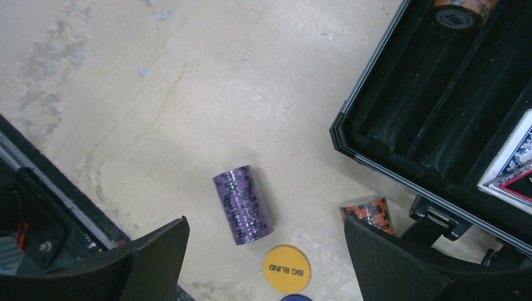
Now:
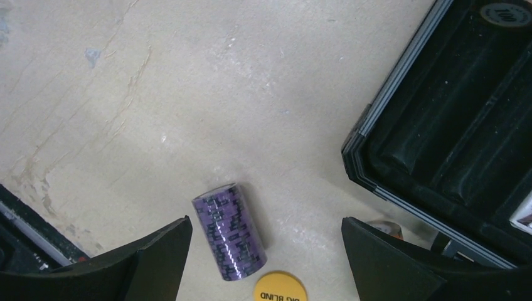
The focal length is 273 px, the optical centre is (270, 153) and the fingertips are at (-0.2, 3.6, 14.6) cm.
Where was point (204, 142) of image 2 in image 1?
[225, 135]
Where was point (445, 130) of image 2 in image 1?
[417, 113]
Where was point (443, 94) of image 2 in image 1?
[415, 85]
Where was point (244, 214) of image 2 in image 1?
[254, 189]
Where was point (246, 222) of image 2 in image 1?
[256, 195]
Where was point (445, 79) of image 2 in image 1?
[416, 73]
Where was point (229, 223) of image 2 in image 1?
[242, 194]
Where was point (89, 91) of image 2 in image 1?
[137, 99]
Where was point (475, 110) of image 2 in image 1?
[439, 94]
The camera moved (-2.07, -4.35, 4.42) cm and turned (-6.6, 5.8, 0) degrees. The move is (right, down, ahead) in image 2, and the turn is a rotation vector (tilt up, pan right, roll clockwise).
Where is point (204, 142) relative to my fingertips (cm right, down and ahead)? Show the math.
In image 1: (225, 135)
Lens distortion: small
With the camera's turn undone = (225, 135) rotated by (6.6, -5.8, 0) degrees = (195, 102)
Disparity in y = 102 - 142 = -40 px
Pixels from centre = 102 - 153 = -51 px
Depth = (focal length * move down - pixels from centre * move ahead) / disparity = (273 * (-4.35) - (-51) * 4.42) / (-40) = (-1187.55 - (-225.42)) / (-40) = -962.13 / (-40) = 24.1 cm
Right of the camera = (x - centre x) * depth / focal length = (204 - 270) * 24.1 / 273 = -5.8 cm
Down from the camera = (y - centre y) * depth / focal length = (142 - 153) * 24.1 / 273 = -1.0 cm
Offset = (right, down, depth) - fingertips = (-5.8, -1.0, 24.1) - (-0.2, 3.6, 14.6) = (-5.6, -4.6, 9.5) cm
Between the fingers? no
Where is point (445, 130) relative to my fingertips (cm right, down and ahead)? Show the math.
In image 1: (417, 113)
Lens distortion: small
With the camera's turn undone = (417, 113) rotated by (6.6, -5.8, 0) degrees = (386, 83)
Disparity in x = 386 - 445 = -59 px
Pixels from centre = 386 - 270 = 116 px
Depth = (focal length * move right - pixels from centre * move ahead) / disparity = (273 * (-2.07) - 116 * 4.42) / (-59) = (-565.11 - 512.72) / (-59) = -1077.83 / (-59) = 18.3 cm
Right of the camera = (x - centre x) * depth / focal length = (445 - 270) * 18.3 / 273 = 11.7 cm
Down from the camera = (y - centre y) * depth / focal length = (130 - 153) * 18.3 / 273 = -1.5 cm
Offset = (right, down, depth) - fingertips = (11.7, -1.5, 18.3) - (-0.2, 3.6, 14.6) = (11.9, -5.1, 3.7) cm
Between the fingers? no
